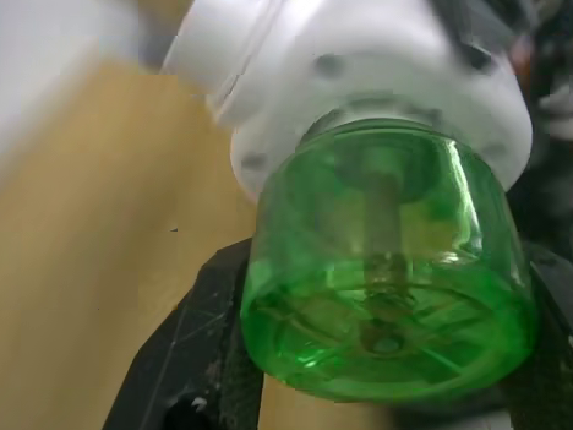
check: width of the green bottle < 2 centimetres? nope
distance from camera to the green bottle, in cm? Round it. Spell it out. six centimetres
